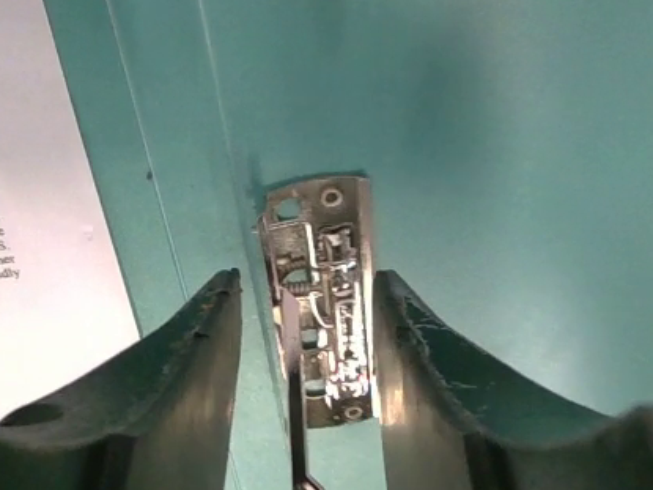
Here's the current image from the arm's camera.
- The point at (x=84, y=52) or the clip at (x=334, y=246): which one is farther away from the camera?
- The clip at (x=334, y=246).
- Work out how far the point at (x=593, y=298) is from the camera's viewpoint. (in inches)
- Approx. 9.8 inches.
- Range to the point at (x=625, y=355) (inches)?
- Approx. 10.8 inches.
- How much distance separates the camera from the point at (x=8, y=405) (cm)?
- Approx. 20.0 centimeters.
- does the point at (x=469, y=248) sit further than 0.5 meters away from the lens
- No.
